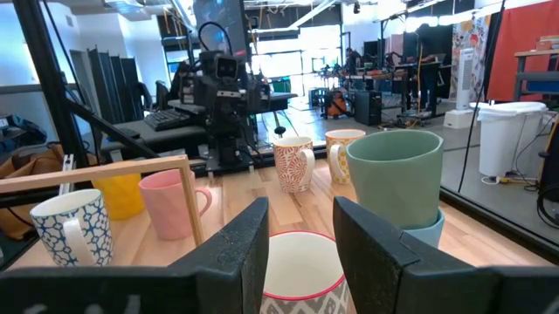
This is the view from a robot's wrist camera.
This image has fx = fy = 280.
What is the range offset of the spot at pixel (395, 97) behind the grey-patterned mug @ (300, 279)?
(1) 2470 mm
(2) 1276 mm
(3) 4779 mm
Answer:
(3) 4779 mm
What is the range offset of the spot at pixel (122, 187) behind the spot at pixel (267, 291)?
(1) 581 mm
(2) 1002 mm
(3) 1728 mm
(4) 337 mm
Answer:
(4) 337 mm
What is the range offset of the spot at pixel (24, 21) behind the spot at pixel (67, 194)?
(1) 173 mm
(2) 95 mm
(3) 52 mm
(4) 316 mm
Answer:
(1) 173 mm
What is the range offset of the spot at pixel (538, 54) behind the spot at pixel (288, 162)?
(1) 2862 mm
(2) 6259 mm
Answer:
(1) 2862 mm
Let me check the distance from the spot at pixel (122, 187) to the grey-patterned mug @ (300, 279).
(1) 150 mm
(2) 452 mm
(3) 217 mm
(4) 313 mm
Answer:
(2) 452 mm
